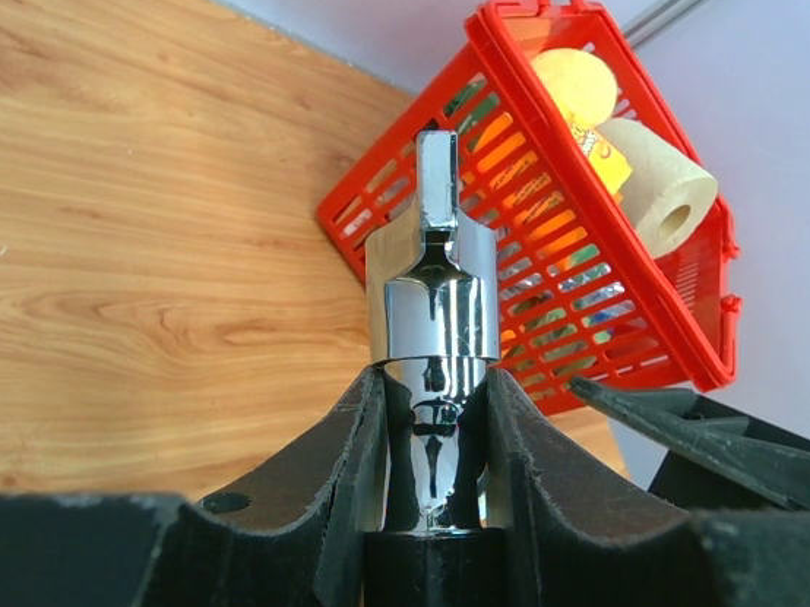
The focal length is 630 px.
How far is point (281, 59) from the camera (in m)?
0.640
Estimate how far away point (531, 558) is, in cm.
7.6
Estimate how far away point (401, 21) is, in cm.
74.5
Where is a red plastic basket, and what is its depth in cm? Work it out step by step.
Location: (623, 319)
Edge pixels: (421, 94), (733, 343)
Size in pixels = √((733 − 421)² + (343 − 94)²) = 399 px
True size ≈ 30.9 cm
Depth = focal length × true size ÷ size in pixels = 630 × 30.9 ÷ 399 = 48.8 cm
